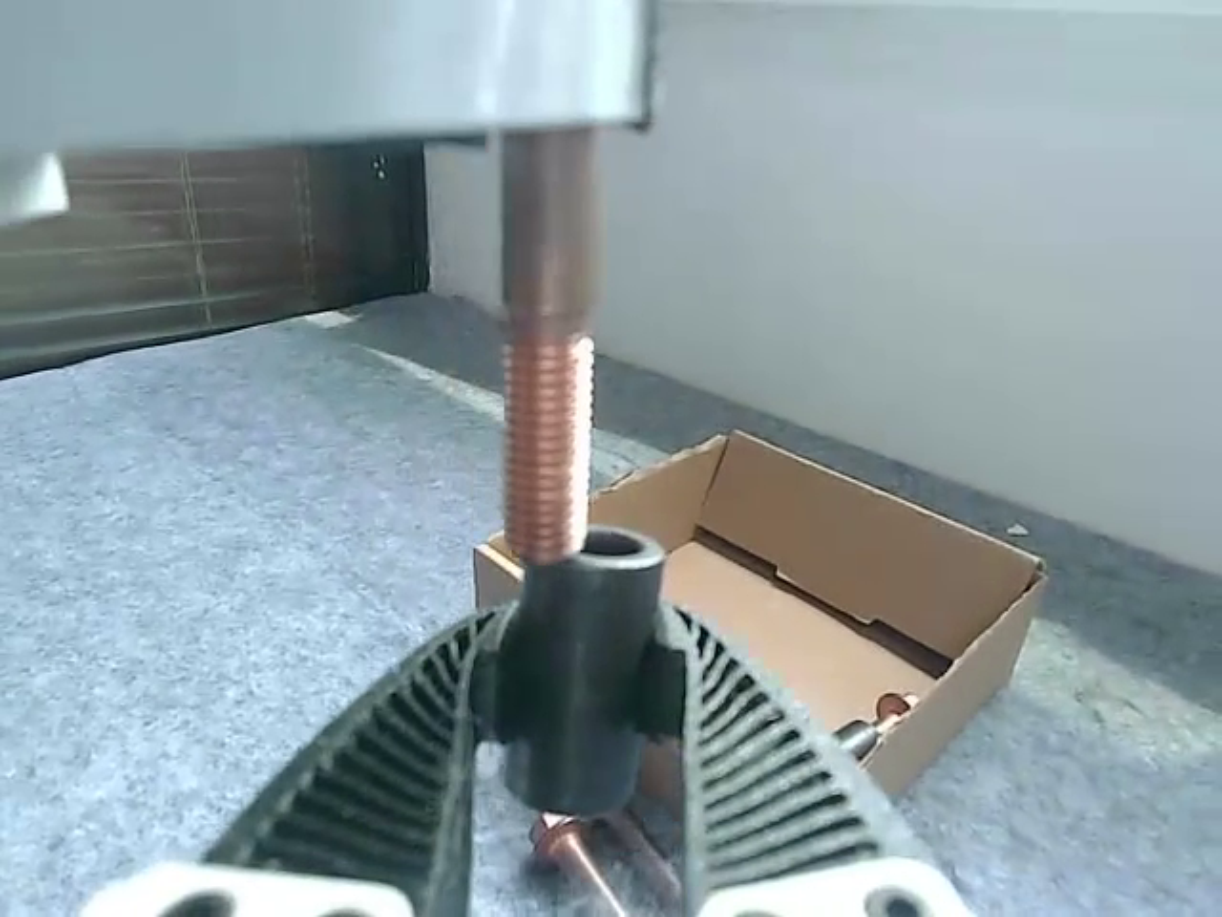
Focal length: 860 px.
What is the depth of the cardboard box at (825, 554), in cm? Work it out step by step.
Real span: about 16.0 cm
Edge pixels: (701, 445), (988, 697)
Apparent span = sqrt((988 - 701)^2 + (697 - 445)^2) = 382 px
Distance from the camera = focal length * real span / apparent span = 860 * 16.0 / 382 = 36.0 cm
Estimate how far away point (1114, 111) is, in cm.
38.6
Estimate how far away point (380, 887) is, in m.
0.075
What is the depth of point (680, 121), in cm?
54.5
